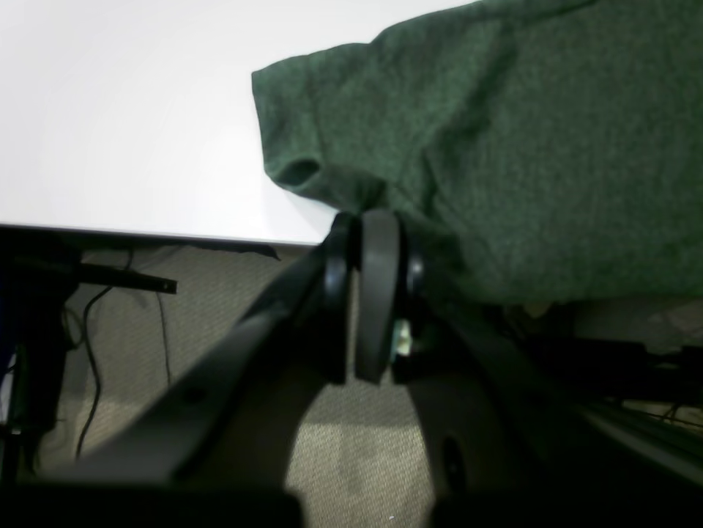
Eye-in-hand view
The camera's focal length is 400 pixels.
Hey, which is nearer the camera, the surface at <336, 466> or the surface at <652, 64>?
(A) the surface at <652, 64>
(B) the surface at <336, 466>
A
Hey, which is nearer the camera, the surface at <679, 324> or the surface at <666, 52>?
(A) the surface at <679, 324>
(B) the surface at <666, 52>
B
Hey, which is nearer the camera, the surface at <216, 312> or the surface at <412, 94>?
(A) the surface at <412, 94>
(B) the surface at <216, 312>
A
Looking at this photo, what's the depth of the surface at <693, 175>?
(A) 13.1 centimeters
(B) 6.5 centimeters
A
